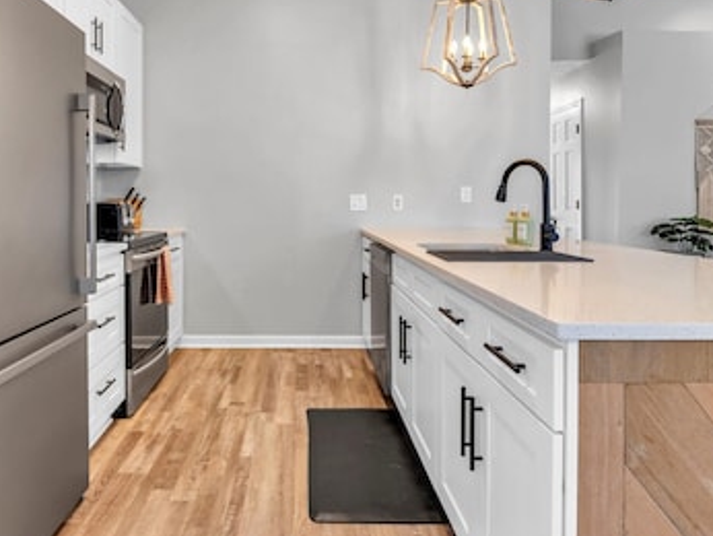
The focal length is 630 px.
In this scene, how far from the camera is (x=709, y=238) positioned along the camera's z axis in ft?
17.2

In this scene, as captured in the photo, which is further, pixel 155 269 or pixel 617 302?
pixel 155 269

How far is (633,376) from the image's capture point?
114cm

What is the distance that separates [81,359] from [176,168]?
2.45 metres

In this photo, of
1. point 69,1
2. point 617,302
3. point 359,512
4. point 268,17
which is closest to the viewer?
point 617,302

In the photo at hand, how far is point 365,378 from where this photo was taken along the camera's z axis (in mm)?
3848

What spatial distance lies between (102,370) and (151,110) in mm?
2244

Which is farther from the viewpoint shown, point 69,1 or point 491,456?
point 69,1

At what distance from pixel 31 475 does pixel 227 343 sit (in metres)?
2.69

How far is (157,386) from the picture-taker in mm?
3578

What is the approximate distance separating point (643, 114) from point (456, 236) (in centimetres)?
278

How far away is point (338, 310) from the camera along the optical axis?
4548mm

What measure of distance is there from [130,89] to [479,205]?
2556 millimetres

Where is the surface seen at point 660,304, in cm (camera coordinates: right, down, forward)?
(59, 6, 128)

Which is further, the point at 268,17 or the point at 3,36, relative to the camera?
the point at 268,17

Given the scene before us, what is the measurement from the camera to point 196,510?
2.23 metres

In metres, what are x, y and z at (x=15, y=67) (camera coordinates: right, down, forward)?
(-0.93, -0.55, 1.61)

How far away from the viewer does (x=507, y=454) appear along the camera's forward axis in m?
1.42

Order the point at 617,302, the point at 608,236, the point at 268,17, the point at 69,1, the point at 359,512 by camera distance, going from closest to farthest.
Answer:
the point at 617,302 < the point at 359,512 < the point at 69,1 < the point at 268,17 < the point at 608,236

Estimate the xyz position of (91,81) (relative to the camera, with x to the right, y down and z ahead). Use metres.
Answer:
(-1.35, -0.95, 3.02)

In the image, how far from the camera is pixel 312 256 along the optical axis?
177 inches

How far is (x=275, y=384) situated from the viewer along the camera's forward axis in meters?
3.68

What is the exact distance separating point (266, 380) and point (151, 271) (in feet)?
3.18
